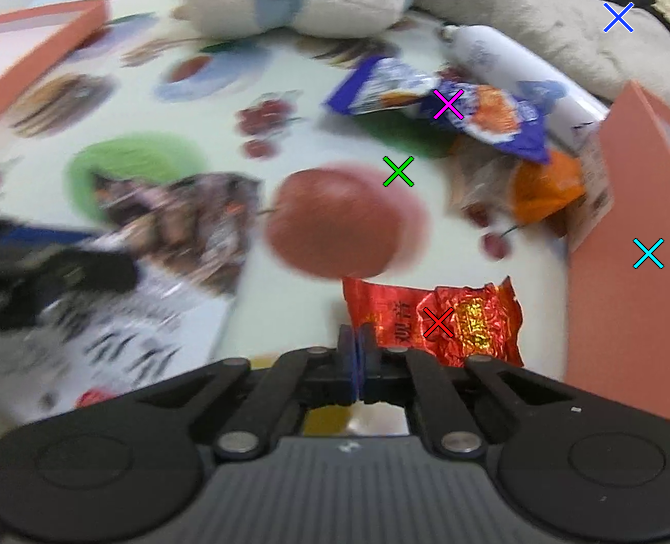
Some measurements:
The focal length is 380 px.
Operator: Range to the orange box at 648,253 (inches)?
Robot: Around 5.7 inches
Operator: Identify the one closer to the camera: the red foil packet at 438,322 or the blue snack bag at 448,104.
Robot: The red foil packet
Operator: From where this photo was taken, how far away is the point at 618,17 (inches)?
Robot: Around 16.4 inches
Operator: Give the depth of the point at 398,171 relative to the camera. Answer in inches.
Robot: Around 10.1 inches
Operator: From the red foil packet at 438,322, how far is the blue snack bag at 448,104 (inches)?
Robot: Around 6.5 inches
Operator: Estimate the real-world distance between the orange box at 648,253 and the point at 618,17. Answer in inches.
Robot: Around 24.6 inches
